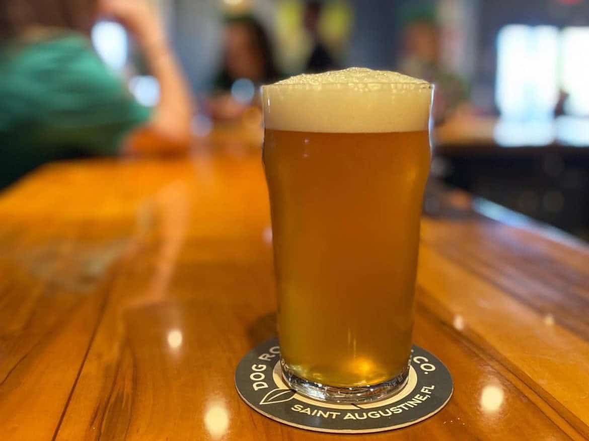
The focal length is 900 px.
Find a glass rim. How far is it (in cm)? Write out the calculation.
Position in the image: (363, 85)
Endpoints: (263, 85), (435, 85)
Span in the image = 435 - 263 = 172 px
Real span ≈ 8.2 cm
Depth = focal length × real span / span in the image = 900 × 8.2 / 172 = 42.9 cm
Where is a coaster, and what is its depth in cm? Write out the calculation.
Position in the image: (343, 416)
Endpoints: (238, 391), (447, 400)
Span in the image = √((447 - 238)² + (400 - 391)²) = 209 px
Real span ≈ 9.8 cm
Depth = focal length × real span / span in the image = 900 × 9.8 / 209 = 42.2 cm
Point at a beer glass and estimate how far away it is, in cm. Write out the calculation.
Position in the image: (347, 225)
Endpoints: (345, 402), (347, 70)
Span in the image = √((347 - 345)² + (402 - 70)²) = 332 px
Real span ≈ 15.9 cm
Depth = focal length × real span / span in the image = 900 × 15.9 / 332 = 43.1 cm
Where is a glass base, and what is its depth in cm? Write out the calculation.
Position in the image: (344, 391)
Endpoints: (285, 382), (400, 389)
Span in the image = √((400 - 285)² + (389 - 382)²) = 115 px
Real span ≈ 5.5 cm
Depth = focal length × real span / span in the image = 900 × 5.5 / 115 = 43.0 cm
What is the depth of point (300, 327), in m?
0.439
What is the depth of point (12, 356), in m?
0.475
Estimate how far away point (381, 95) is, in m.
0.414
